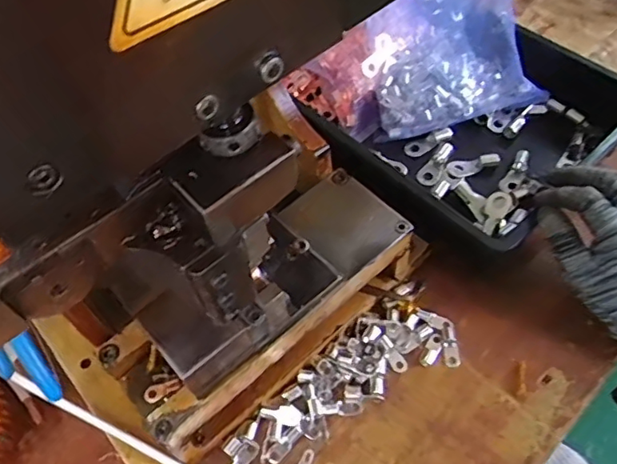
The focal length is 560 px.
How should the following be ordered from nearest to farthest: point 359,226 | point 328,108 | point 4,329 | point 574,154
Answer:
point 4,329, point 359,226, point 574,154, point 328,108

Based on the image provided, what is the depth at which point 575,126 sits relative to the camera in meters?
0.576

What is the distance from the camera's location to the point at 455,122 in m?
0.573

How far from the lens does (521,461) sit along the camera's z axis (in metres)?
0.416

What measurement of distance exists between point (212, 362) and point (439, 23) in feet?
1.411

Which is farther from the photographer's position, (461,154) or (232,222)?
(461,154)

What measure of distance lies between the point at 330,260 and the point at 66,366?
0.239 metres

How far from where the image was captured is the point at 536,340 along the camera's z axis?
0.465m

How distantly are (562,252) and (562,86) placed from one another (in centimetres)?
30.2

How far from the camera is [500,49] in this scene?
1.898 feet

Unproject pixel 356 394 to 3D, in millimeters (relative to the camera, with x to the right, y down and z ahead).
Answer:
(38, 129, 444)

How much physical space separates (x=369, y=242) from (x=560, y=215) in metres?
0.154

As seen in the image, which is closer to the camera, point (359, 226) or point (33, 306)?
point (33, 306)

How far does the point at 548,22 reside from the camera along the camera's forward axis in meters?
0.688

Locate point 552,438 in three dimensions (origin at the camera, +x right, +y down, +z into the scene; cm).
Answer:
(18.5, 15.7, 42.1)

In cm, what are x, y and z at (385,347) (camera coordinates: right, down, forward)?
(6.4, 9.5, 45.9)

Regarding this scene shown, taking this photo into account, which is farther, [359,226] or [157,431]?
[359,226]

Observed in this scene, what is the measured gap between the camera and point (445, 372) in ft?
1.503

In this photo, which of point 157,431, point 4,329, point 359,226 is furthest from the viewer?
point 359,226

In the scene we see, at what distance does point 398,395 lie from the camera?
44.8 centimetres

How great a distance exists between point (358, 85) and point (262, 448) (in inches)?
14.42

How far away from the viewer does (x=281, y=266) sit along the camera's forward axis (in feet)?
1.343

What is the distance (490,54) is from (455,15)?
5.4cm
